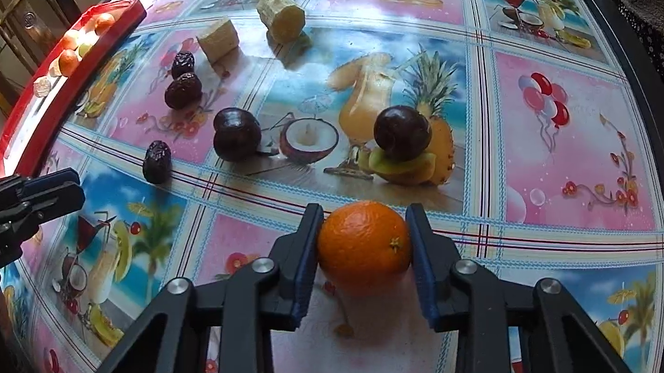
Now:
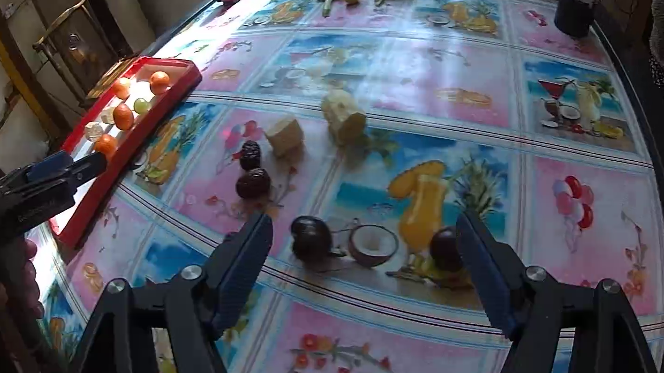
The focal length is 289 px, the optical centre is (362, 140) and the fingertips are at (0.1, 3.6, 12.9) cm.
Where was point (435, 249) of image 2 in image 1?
[380, 132]
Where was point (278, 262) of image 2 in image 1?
[203, 169]
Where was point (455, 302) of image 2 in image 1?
[410, 201]
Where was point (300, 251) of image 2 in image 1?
[223, 149]
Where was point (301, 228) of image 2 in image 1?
[223, 120]
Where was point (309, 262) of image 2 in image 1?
[236, 164]
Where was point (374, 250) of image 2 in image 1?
[310, 145]
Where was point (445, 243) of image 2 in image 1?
[391, 124]
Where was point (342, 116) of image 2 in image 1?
[277, 9]
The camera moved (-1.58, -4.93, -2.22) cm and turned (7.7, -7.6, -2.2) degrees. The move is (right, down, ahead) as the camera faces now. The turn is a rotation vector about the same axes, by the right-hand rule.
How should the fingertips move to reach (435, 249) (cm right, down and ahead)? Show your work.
Match in image 1: (380, 132)
Lens distortion: too large to triangulate
Estimated depth ≈ 15.8 cm
Right of the camera ≈ 4.3 cm
Down from the camera ≈ 6.4 cm
From the fingertips = (right, down, depth) - fingertips = (4.3, 6.4, 15.8) - (0.1, 3.6, 12.9) = (4.2, 2.8, 2.9) cm
Between the fingers? no
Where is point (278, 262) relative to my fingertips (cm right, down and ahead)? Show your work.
Match in image 1: (203, 169)
Lens distortion: too large to triangulate
Estimated depth ≈ 18.1 cm
Right of the camera ≈ -5.8 cm
Down from the camera ≈ 8.4 cm
From the fingertips = (right, down, depth) - fingertips = (-5.8, 8.4, 18.1) - (0.1, 3.6, 12.9) = (-5.9, 4.8, 5.2) cm
Between the fingers? no
